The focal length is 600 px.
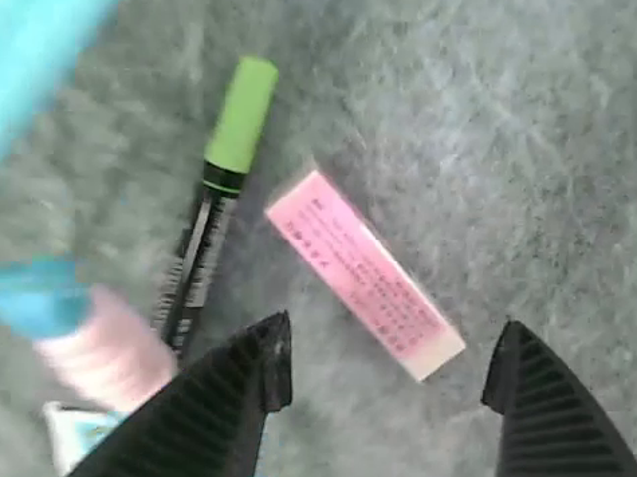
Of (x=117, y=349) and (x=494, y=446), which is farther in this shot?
(x=494, y=446)

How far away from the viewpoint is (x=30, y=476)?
0.169m

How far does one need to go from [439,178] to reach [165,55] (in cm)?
7.8

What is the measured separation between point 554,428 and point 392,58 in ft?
0.331

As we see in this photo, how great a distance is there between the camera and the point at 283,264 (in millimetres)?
166

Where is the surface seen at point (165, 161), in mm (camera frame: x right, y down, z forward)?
(-39, -20, 157)

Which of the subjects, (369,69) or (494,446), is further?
(494,446)

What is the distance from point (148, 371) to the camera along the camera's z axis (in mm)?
136

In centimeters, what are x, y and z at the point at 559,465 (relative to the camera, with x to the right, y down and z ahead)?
(3.6, 3.4, 8.8)

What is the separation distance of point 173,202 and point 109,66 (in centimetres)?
3.6

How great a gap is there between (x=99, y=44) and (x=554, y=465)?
0.134 meters

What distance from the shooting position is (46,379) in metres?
0.164

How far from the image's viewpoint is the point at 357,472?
182mm

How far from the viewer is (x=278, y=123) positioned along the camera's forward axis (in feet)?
0.518

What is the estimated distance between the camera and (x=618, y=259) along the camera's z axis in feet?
0.581

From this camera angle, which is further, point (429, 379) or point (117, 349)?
point (429, 379)

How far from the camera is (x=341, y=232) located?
15.3 centimetres
